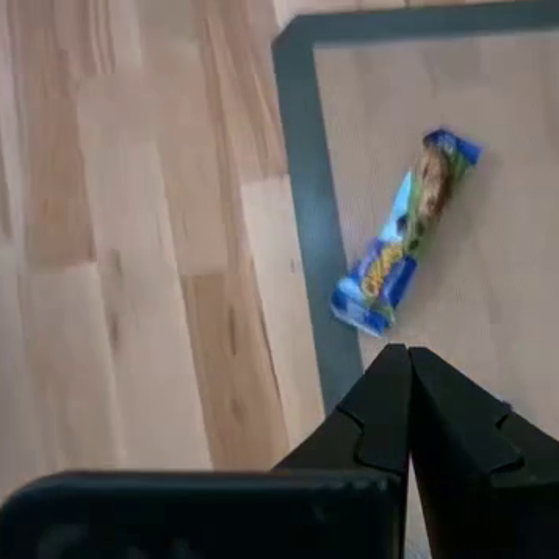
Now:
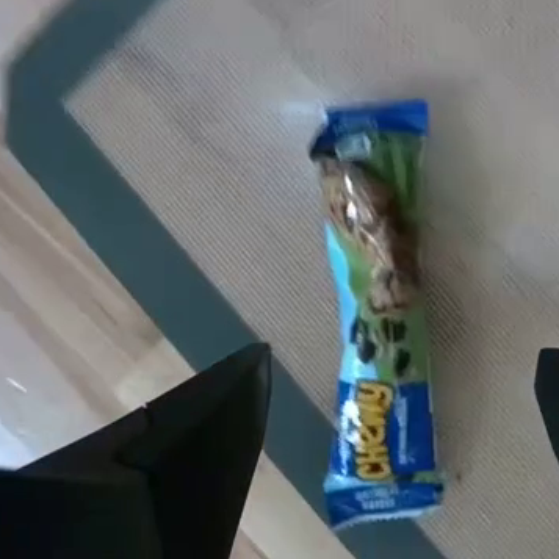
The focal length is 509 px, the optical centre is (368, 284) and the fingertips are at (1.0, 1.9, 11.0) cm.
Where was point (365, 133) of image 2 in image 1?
[451, 145]
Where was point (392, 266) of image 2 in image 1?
[435, 200]
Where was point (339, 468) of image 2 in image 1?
[353, 277]
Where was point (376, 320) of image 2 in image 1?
[415, 219]
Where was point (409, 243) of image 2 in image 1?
[445, 198]
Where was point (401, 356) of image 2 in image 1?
[415, 242]
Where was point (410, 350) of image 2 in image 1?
[421, 242]
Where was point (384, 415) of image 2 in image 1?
[392, 264]
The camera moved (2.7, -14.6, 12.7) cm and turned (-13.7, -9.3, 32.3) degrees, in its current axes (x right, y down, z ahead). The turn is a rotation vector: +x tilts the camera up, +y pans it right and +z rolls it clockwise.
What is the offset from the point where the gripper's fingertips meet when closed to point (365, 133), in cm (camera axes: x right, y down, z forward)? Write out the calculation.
Match in image 1: (451, 145)
Lens distortion: small
Corrected for the turn = (451, 145) rotated by (13.7, 9.3, -32.3) degrees = (411, -50)
Shift in y = -50 - 133 = -183 px
Pixels from centre = -50 - 284 = -334 px
Depth = (focal length * move down - pixels from centre * move ahead) / shift = (509 * (-14.6) - (-334) * 12.7) / (-183) = (-7431.4 - (-4241.8)) / (-183) = -3189.6 / (-183) = 17.4 cm
Right of the camera = (x - centre x) * depth / focal length = (365 - 368) * 17.4 / 509 = -0.1 cm
Down from the camera = (y - centre y) * depth / focal length = (133 - 284) * 17.4 / 509 = -5.2 cm
From the fingertips = (right, down, depth) - fingertips = (-0.1, -5.2, 17.4) - (1.0, 1.9, 11.0) = (-1.1, -7.1, 6.4) cm
Would closing now pinch that exact spot? no
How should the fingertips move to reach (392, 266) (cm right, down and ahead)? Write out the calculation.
Match in image 1: (435, 200)
Lens distortion: small
Corrected for the turn = (435, 200) rotated by (13.7, 9.3, -32.3) degrees = (428, 19)
Shift in y = 19 - 266 = -247 px
Pixels from centre = 19 - 284 = -265 px
Depth = (focal length * move down - pixels from centre * move ahead) / shift = (509 * (-14.6) - (-265) * 12.7) / (-247) = (-7431.4 - (-3365.5)) / (-247) = -4065.9 / (-247) = 16.5 cm
Right of the camera = (x - centre x) * depth / focal length = (392 - 368) * 16.5 / 509 = 0.8 cm
Down from the camera = (y - centre y) * depth / focal length = (266 - 284) * 16.5 / 509 = -0.6 cm
From the fingertips = (right, down, depth) - fingertips = (0.8, -0.6, 16.5) - (1.0, 1.9, 11.0) = (-0.2, -2.5, 5.5) cm
Would closing now pinch that exact spot? no
